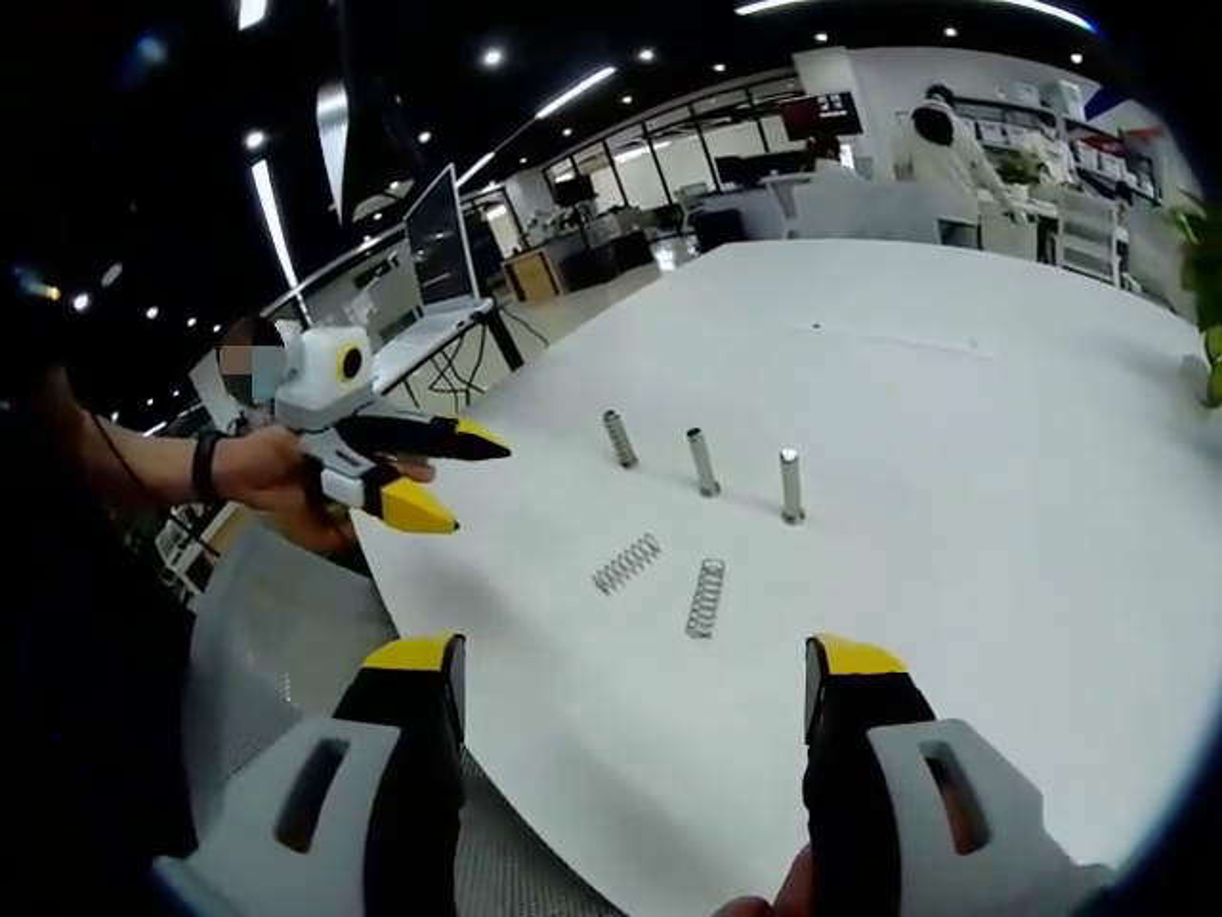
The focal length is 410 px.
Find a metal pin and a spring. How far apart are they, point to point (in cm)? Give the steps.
Metal pin: pixel (711, 488), depth ≈ 31.4 cm
Spring: pixel (642, 553), depth ≈ 29.6 cm
Difference across the image ≈ 7.2 cm
Depth difference = 31.4 - 29.6 = 1.8 cm
Distance = √(difference across the image² + depth difference²) = √(7.2² + 1.8²) = 7.4 cm
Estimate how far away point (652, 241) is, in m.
4.950
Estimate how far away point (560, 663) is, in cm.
24.3
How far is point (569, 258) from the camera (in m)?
4.540
